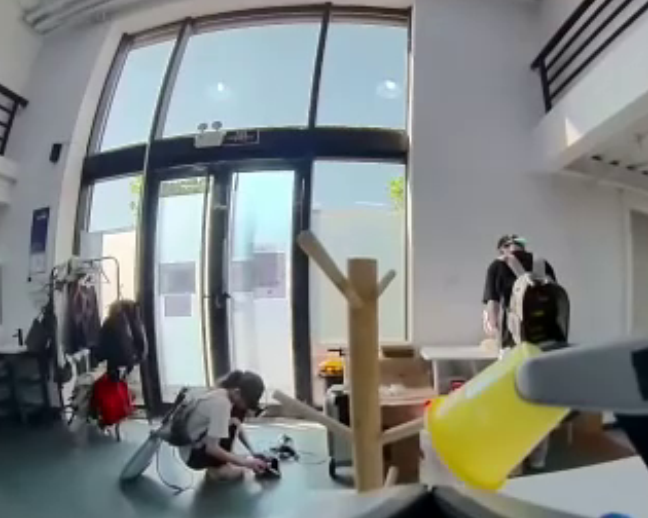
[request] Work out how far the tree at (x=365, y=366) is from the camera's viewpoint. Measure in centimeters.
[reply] 19.4 centimeters from the camera.
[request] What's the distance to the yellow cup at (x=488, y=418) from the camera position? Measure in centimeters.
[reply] Maybe 14.3 centimeters.
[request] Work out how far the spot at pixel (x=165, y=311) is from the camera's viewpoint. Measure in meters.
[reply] Roughly 2.986 meters.
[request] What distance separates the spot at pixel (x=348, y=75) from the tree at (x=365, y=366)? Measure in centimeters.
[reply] I get 349.0 centimeters.
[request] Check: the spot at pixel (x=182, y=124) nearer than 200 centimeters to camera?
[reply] Nope.
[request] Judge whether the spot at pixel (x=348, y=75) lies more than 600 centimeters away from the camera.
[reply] Nope.
